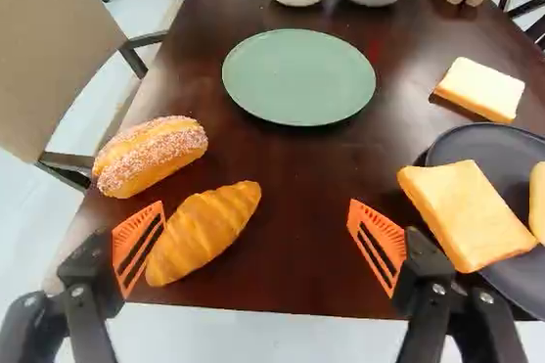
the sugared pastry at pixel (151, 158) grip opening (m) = 0.069
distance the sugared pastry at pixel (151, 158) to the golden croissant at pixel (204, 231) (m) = 0.103
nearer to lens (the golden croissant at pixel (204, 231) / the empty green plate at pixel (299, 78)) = golden croissant
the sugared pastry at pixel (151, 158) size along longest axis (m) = 0.131
